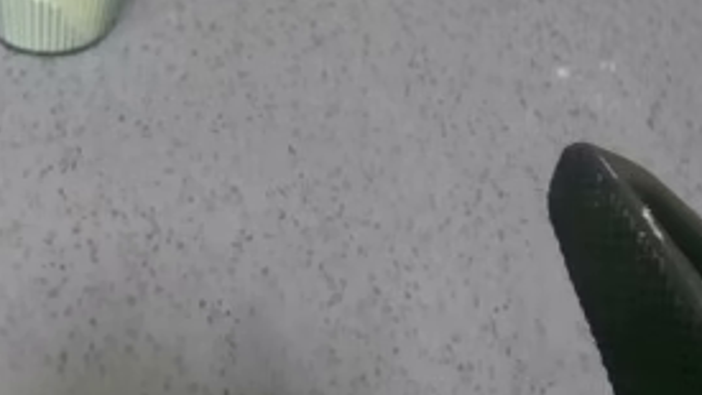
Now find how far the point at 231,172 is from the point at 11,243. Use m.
0.104 m
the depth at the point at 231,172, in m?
0.376 m
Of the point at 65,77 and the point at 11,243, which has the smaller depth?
the point at 11,243
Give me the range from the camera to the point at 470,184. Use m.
0.414 m
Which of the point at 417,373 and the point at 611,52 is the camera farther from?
the point at 611,52
